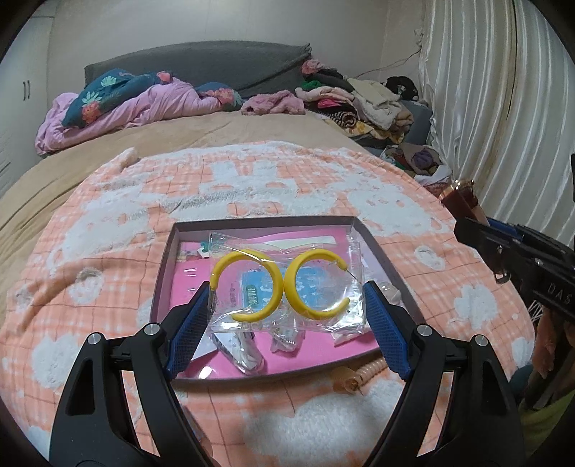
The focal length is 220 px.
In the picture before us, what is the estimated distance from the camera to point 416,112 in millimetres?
1469

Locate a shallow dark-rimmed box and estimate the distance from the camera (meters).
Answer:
(259,221), 0.343 meters

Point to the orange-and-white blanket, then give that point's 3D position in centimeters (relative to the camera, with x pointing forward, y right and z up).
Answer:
[252, 180], at (51.8, -8.4, 11.7)

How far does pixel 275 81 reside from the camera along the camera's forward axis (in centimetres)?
164.1

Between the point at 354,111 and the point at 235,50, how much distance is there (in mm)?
1155

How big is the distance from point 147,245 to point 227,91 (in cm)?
132.0

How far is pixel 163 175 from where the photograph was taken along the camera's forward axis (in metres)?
0.50

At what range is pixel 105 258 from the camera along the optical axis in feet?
0.80

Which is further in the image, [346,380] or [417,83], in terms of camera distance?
[417,83]

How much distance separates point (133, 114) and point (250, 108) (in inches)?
29.46

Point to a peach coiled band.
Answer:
(359, 377)

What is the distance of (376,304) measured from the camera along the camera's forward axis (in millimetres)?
92

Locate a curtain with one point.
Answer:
(503, 108)

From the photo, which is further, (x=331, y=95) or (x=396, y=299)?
(x=331, y=95)

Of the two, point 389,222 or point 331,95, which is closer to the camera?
point 389,222

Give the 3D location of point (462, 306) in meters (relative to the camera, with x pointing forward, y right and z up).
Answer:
(0.267, 0.294, -0.131)

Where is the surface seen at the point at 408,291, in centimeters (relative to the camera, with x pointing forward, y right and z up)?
(25.1, 16.0, -8.2)

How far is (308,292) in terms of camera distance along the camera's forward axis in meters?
0.11

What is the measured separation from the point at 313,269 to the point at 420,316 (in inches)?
7.97

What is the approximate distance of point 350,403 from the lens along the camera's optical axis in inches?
6.84

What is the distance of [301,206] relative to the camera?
17.61 inches
